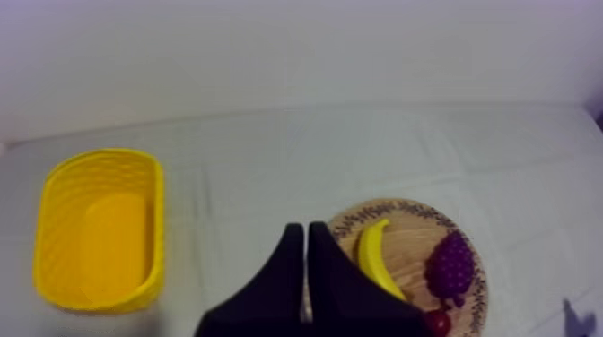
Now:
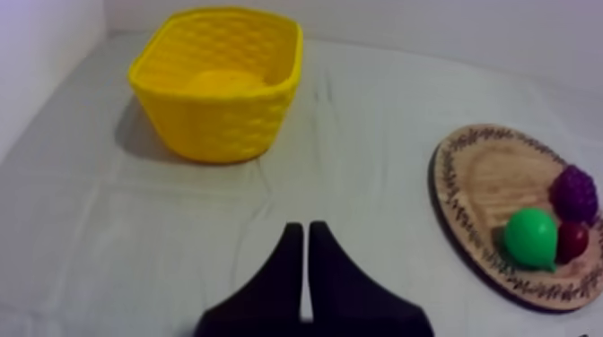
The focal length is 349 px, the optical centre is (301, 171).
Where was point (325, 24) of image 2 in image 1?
[199, 100]
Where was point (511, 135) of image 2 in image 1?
[392, 208]
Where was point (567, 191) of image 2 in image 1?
[440, 274]
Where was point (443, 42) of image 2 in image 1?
[327, 92]
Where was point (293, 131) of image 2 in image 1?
[180, 256]
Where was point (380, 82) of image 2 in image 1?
[258, 165]
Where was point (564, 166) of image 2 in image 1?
[449, 228]
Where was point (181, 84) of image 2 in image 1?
[77, 226]
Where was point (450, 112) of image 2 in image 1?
[330, 190]
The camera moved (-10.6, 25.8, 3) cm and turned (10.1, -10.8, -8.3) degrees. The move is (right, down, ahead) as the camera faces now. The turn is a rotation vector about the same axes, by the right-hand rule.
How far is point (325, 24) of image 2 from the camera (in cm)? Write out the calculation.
In image 1: (199, 100)
Lens distortion: too large to triangulate
Estimated depth ~ 65.4 cm
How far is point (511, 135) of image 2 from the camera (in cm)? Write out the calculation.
In image 1: (392, 208)
Lens distortion: too large to triangulate
Estimated depth ~ 51.2 cm
